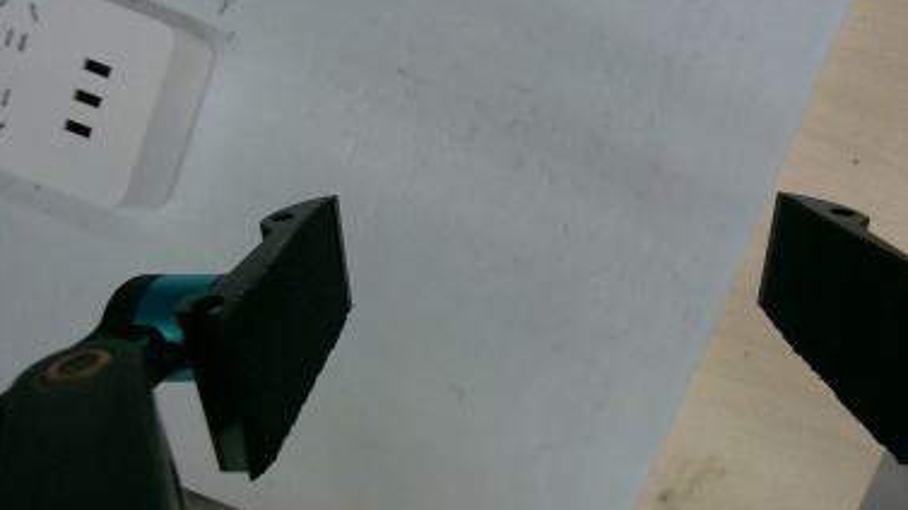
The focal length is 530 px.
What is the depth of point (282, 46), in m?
0.251
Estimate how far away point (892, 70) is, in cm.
25.7
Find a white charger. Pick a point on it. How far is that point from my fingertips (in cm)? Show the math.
Where the fingertips would meet: pixel (544, 253), depth ≈ 11.2 cm
White charger: pixel (99, 73), depth ≈ 22.6 cm
Ahead = object depth - fingertip depth = 22.6 - 11.2 = 11.4 cm
Right of the fingertips ≈ -18.4 cm
Down from the fingertips ≈ -7.2 cm
Total distance = √(ahead² + right² + down²) = √(11.4² + (-18.4)² + (-7.2)²) = 22.8 cm
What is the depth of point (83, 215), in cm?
25.9
